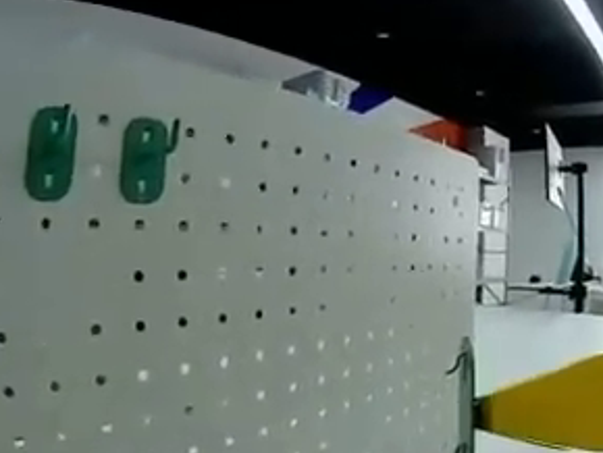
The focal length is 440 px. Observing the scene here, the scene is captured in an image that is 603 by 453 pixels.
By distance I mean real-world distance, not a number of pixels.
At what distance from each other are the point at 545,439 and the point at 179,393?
0.196 meters

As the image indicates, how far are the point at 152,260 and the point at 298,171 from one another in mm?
112

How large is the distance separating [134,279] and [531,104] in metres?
4.936

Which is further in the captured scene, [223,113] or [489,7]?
[489,7]

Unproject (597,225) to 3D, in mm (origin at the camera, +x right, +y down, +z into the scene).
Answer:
(3413, -94, 4302)

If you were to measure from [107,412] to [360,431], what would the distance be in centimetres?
20.4

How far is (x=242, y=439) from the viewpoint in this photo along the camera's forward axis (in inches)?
9.94

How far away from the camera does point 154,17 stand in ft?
8.751

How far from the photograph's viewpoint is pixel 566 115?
4192 millimetres

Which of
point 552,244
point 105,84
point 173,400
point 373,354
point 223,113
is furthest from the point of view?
point 552,244

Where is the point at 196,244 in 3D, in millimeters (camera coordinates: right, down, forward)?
(-59, 9, 241)

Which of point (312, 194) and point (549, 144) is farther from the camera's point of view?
point (549, 144)

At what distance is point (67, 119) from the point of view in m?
0.193

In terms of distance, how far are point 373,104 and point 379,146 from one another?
3.912 m

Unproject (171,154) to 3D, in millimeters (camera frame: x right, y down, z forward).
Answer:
(-71, -39, 231)

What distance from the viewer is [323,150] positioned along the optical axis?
30.0 cm

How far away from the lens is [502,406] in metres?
0.099

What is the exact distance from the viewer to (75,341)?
0.195m

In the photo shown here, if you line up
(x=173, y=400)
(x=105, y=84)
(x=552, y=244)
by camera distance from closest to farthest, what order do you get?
1. (x=105, y=84)
2. (x=173, y=400)
3. (x=552, y=244)

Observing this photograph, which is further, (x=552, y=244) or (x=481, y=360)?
(x=552, y=244)

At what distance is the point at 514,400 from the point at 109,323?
18.9 cm

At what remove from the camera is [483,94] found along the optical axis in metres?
4.161

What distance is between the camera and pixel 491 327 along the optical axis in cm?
137.4
